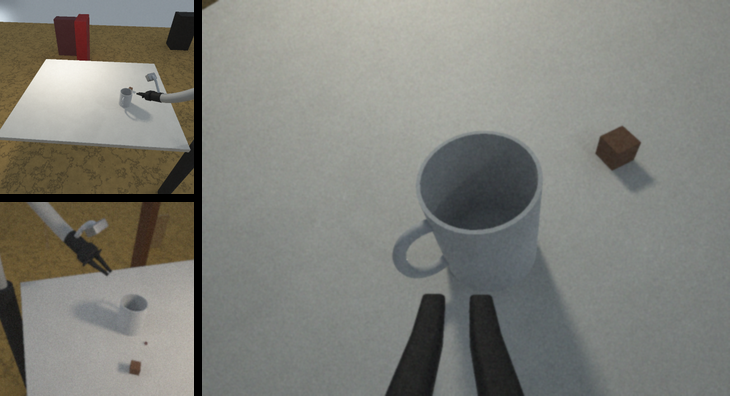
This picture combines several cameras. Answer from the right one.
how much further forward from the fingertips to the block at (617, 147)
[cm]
22.3 centimeters

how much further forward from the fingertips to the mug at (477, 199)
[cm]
19.3 centimeters

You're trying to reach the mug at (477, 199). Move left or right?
right

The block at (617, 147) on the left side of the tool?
no

